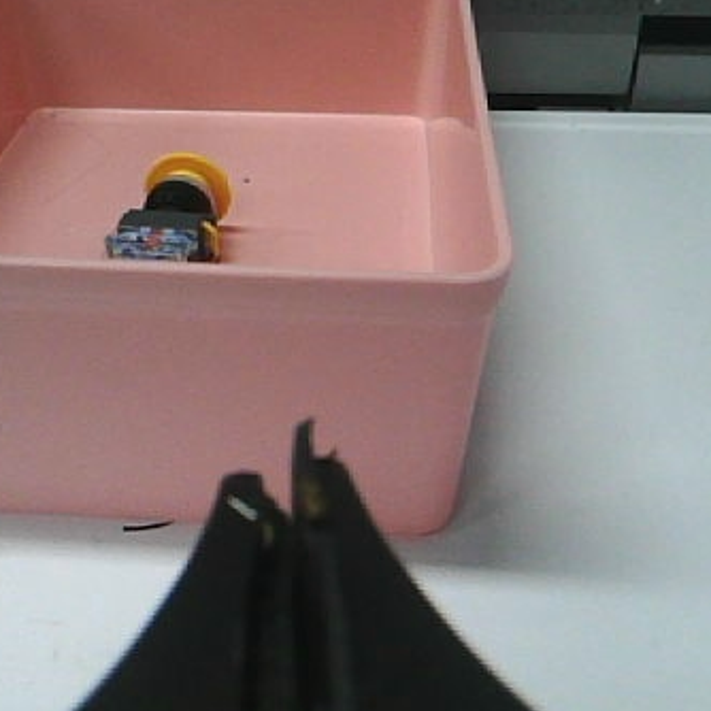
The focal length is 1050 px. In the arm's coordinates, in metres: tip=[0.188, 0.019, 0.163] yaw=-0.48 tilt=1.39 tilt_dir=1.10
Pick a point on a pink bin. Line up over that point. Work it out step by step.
Pink bin: pixel (81, 352)
Where the gripper would land: below the image
Gap right in the image ≈ -0.058 m
Gap up in the image ≈ 0.146 m
Image right, in the arm's axes = (cos(yaw), sin(yaw)) = (cos(-0.48), sin(-0.48)) = (0.887, -0.462)
Image up, in the arm's axes = (-sin(yaw), cos(yaw)) = (0.462, 0.887)
Move = gap right · image right + gap up · image up = -0.058 · (0.887, -0.462) + 0.146 · (0.462, 0.887) = (0.016, 0.156) m
New position = tip + move = (0.188, 0.019) + (0.016, 0.156) = (0.204, 0.175) m
Length of the move = √(0.016² + 0.156²) = 0.157 m
Lined up to begin with (within 0.02 m)? 0.157 ≥ 0.02, so no
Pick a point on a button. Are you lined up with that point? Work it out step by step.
Button: pixel (169, 209)
Where the gripper would land: below the image
Gap right in the image ≈ -0.051 m
Gap up in the image ≈ 0.300 m
Image right, in the arm's axes = (cos(yaw), sin(yaw)) = (cos(-0.48), sin(-0.48)) = (0.887, -0.462)
Image up, in the arm's axes = (-sin(yaw), cos(yaw)) = (0.462, 0.887)
Move = gap right · image right + gap up · image up = -0.051 · (0.887, -0.462) + 0.300 · (0.462, 0.887) = (0.093, 0.290) m
New position = tip + move = (0.188, 0.019) + (0.093, 0.290) = (0.281, 0.309) m
Length of the move = √(0.093² + 0.290²) = 0.305 m
Lined up (within 0.02 m)? 0.305 ≥ 0.02, so no
